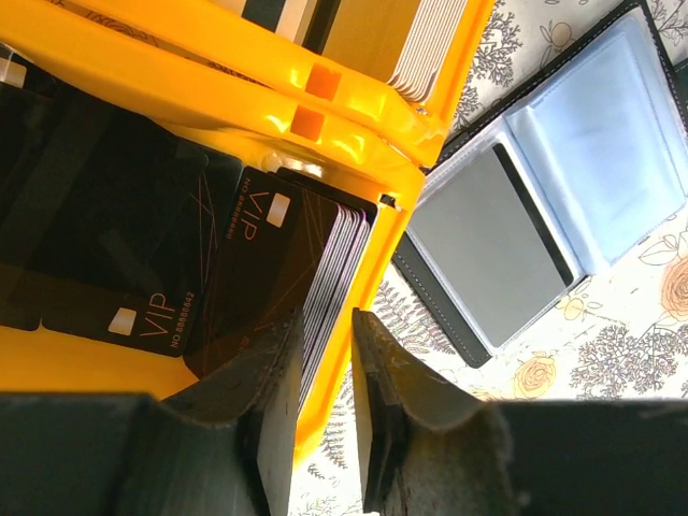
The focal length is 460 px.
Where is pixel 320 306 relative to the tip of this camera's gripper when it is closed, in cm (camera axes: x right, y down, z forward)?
(-0.3, -0.5, -0.1)

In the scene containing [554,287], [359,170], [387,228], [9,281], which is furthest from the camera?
[554,287]

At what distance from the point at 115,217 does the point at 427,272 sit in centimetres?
13.0

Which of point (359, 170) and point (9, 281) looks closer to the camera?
point (359, 170)

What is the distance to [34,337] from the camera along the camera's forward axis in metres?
0.173

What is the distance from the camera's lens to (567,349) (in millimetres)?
254

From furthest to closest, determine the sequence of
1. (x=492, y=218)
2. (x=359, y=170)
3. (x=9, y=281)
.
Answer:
1. (x=492, y=218)
2. (x=9, y=281)
3. (x=359, y=170)

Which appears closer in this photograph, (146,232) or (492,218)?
(146,232)

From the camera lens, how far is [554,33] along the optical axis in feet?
0.663

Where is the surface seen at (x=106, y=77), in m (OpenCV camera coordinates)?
(-0.051, -0.039, 0.099)

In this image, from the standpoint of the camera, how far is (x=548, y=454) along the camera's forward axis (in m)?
0.037

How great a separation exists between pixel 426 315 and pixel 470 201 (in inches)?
2.30

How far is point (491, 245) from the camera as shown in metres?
0.213

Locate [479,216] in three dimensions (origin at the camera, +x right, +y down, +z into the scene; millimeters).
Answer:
(61, -18, 208)

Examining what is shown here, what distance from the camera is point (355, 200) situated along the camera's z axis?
0.467 feet

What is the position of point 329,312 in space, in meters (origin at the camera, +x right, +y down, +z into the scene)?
(-0.005, 0.017, 0.148)

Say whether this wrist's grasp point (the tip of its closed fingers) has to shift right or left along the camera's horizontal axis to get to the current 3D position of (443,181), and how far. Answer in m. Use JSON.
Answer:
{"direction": "right", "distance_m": 0.047}

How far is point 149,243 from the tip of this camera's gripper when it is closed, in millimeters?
79

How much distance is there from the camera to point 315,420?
0.166 meters

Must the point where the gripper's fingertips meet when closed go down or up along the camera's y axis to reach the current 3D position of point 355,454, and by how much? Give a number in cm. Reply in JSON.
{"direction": "down", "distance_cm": 8.1}

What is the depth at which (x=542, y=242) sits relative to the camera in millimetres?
221

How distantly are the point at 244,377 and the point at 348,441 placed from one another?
0.525ft

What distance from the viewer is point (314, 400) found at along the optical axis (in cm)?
16.2

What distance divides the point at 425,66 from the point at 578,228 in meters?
0.129

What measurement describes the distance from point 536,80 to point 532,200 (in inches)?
2.06

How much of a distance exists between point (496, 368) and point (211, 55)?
208mm
